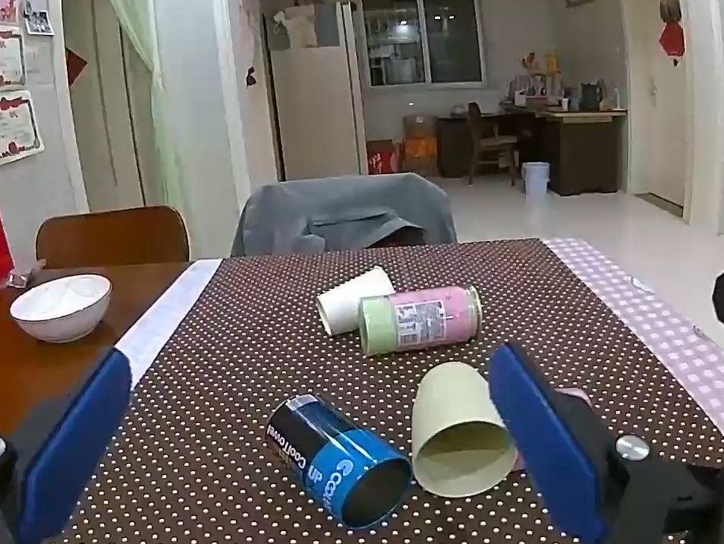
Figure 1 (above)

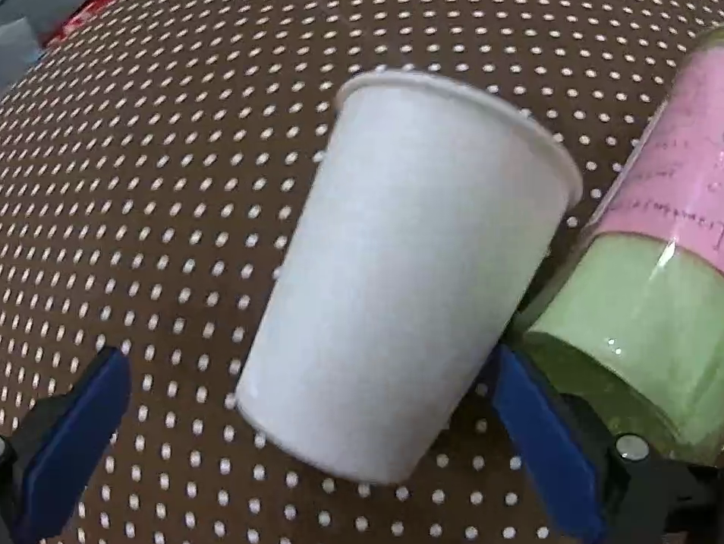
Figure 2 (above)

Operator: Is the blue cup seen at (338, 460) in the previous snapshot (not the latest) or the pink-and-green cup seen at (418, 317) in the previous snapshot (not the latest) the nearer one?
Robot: That would be the blue cup.
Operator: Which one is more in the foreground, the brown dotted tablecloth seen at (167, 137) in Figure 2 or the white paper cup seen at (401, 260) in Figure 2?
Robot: Should be the white paper cup.
